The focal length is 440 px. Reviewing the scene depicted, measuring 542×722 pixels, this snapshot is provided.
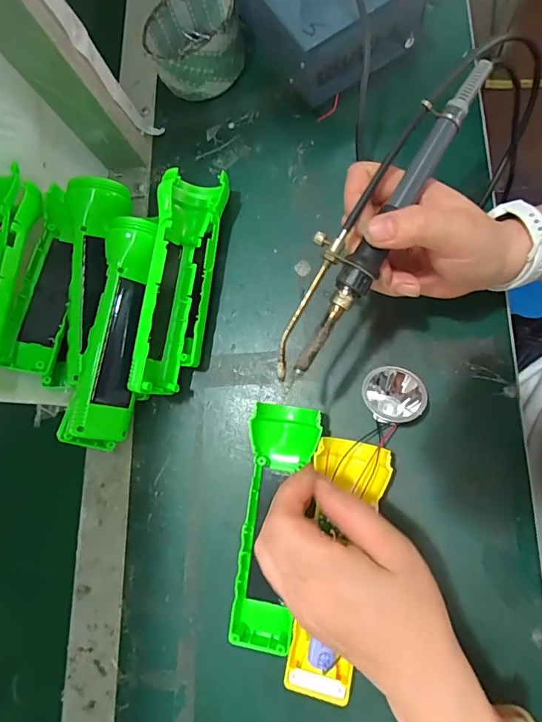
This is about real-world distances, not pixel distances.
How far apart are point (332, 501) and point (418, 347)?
0.492 feet

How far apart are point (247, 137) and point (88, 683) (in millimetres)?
460

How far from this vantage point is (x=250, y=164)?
39.4 cm

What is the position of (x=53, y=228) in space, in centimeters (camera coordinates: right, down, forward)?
(-18.5, -11.3, 37.2)

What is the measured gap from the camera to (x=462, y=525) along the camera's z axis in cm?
32.0

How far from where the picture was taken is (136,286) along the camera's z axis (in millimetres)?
333

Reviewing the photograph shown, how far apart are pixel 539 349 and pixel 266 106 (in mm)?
369

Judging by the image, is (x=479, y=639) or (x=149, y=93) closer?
(x=479, y=639)

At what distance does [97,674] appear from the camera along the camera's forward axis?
1.121 ft

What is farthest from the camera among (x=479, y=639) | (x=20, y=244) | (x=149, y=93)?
(x=149, y=93)

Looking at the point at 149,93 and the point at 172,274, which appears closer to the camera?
the point at 172,274

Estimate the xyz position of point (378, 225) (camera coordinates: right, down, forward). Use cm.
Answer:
(5.8, -7.3, 23.4)

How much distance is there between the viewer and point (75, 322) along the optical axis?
1.142 ft

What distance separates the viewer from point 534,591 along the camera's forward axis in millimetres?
304

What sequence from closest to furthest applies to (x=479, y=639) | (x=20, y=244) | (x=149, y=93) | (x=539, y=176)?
(x=479, y=639) < (x=20, y=244) < (x=149, y=93) < (x=539, y=176)

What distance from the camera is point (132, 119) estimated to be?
380mm

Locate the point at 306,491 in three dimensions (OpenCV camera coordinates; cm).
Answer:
(2.0, 7.2, 25.3)

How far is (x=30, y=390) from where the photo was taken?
0.36 meters

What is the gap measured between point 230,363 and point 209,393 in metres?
0.03

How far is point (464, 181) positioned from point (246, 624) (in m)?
0.40

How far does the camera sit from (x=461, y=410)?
32.8 cm

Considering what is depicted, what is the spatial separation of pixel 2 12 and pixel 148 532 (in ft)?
1.19

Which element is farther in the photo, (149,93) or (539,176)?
(539,176)
